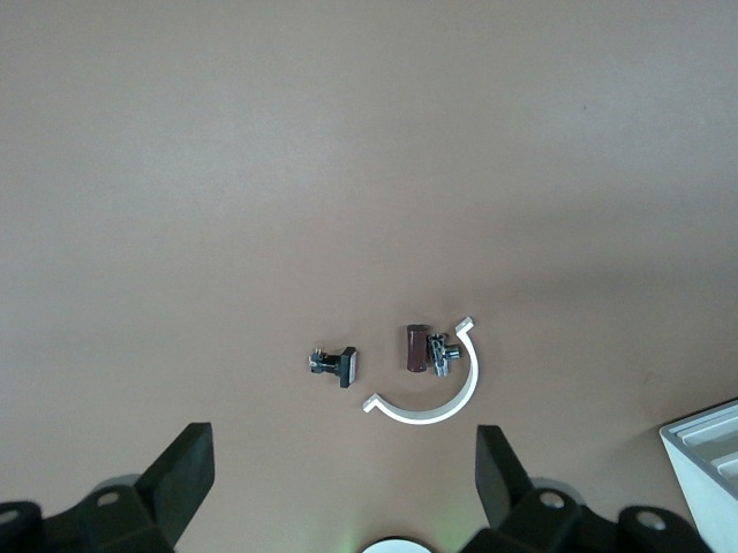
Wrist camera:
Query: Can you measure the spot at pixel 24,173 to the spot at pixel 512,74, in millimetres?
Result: roughly 659mm
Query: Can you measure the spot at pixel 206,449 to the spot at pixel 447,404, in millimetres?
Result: roughly 538mm
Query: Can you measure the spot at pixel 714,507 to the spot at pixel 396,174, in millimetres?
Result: roughly 586mm
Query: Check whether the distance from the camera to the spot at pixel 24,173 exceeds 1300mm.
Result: No.
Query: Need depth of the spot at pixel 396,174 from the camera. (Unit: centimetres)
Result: Roughly 58.3cm.
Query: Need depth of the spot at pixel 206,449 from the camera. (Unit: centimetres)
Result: It's 14.7cm away.
